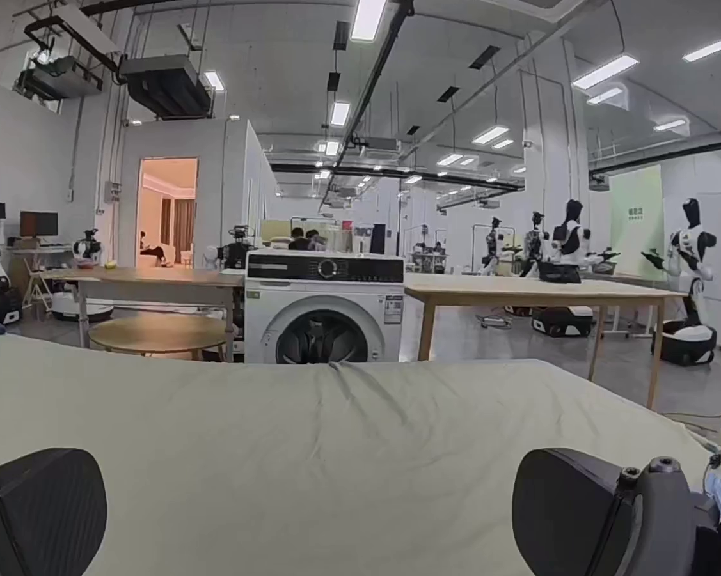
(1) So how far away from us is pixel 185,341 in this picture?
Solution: 57.5 inches, roughly.
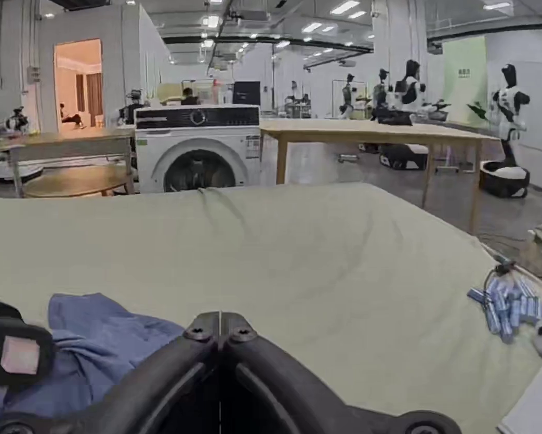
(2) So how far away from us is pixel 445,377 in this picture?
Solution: 11.9 inches, roughly.
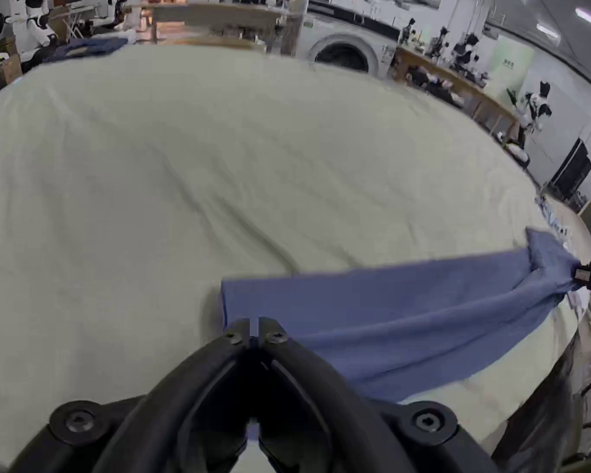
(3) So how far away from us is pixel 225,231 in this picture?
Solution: 8.3 inches, roughly.
